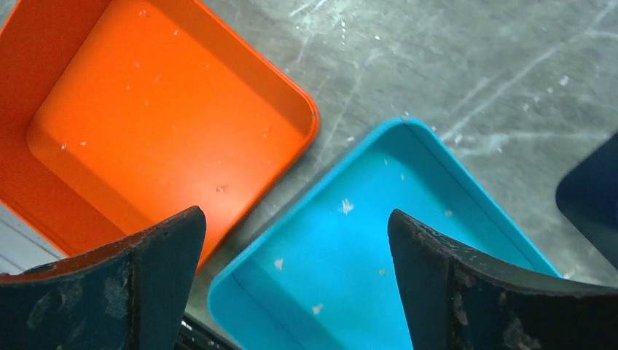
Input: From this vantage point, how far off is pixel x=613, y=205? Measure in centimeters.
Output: Looks like 19 cm.
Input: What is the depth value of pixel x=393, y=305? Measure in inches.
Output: Approximately 10 in.
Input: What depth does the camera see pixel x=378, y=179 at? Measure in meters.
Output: It's 0.24 m away.
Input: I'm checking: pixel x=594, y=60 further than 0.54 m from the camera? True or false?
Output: False
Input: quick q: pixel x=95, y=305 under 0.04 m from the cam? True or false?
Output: False
